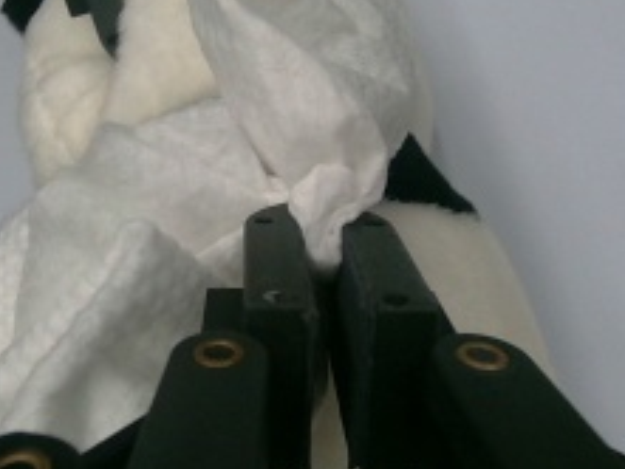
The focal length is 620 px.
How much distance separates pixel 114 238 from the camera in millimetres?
95

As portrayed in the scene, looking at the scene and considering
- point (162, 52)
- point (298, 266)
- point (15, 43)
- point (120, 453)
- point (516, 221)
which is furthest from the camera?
point (15, 43)

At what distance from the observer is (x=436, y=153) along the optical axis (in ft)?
0.879

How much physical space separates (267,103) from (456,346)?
5.0 cm

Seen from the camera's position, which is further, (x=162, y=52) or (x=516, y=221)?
(x=516, y=221)

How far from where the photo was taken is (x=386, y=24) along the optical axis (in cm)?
11.0

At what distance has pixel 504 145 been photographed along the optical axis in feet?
0.884

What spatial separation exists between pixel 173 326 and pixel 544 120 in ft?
0.733

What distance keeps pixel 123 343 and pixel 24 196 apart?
19.5cm

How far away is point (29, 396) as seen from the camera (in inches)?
3.38

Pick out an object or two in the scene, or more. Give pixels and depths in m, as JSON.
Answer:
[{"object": "panda", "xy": [134, 52], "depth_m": 0.155}, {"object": "wipe", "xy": [275, 52], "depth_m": 0.099}]

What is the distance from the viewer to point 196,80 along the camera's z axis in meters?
0.144

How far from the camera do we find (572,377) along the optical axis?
0.788 ft

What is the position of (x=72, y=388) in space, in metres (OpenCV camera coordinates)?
(-0.035, 0.022, 0.087)

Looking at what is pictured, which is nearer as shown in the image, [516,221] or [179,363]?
[179,363]

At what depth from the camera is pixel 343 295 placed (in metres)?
0.091

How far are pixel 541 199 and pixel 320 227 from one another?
0.610 feet

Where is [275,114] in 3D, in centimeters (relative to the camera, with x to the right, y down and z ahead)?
(-0.6, -2.0, 10.1)
